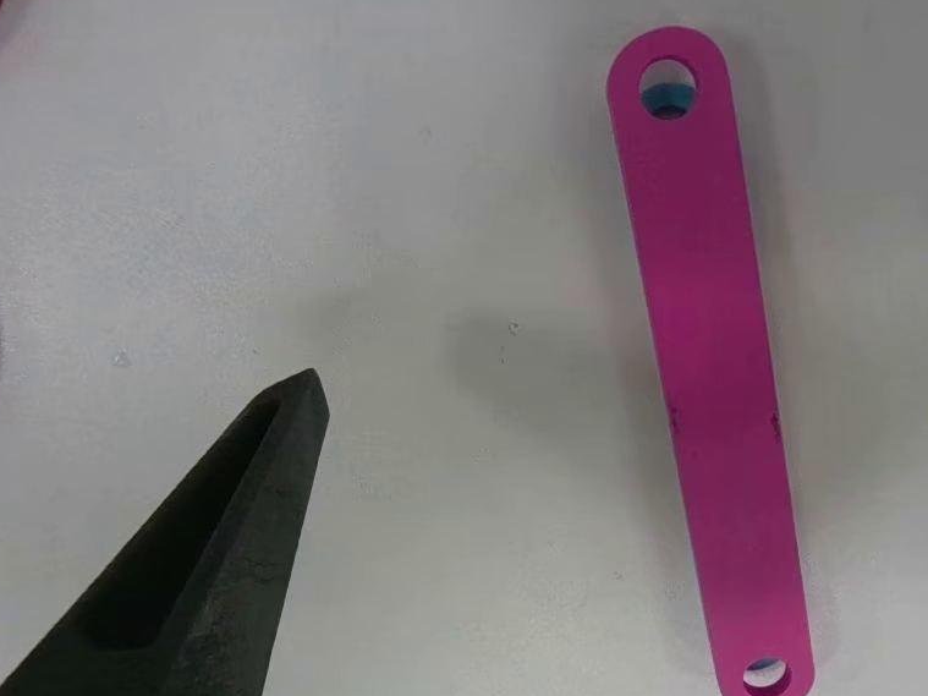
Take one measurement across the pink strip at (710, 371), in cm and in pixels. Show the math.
True size ≈ 2.0 cm
Opposite edges: (661, 380), (772, 361)
Size in the image = √((772 − 661)² + (380 − 361)²) = 113 px
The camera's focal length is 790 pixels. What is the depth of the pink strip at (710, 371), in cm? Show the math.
Depth = focal length × true size ÷ size in the image = 790 × 2.0 ÷ 113 = 14.0 cm
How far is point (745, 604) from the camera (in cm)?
15.5
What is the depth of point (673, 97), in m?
0.133
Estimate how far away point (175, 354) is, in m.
0.149
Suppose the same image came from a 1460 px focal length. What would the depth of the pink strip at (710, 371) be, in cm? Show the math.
Depth = focal length × true size ÷ size in the image = 1460 × 2.0 ÷ 113 = 25.8 cm
